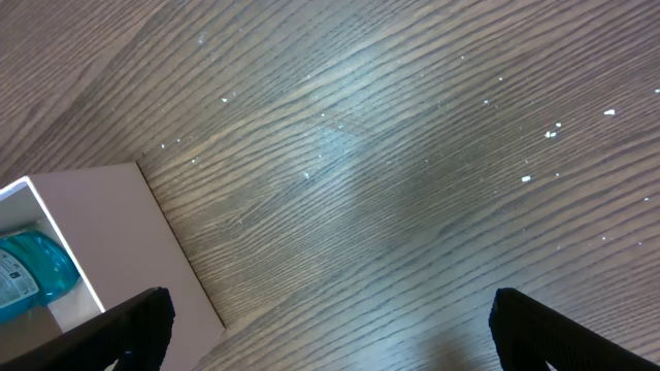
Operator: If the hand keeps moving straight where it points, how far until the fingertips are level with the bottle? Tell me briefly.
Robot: 17.8 centimeters or so.
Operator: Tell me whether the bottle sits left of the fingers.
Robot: yes
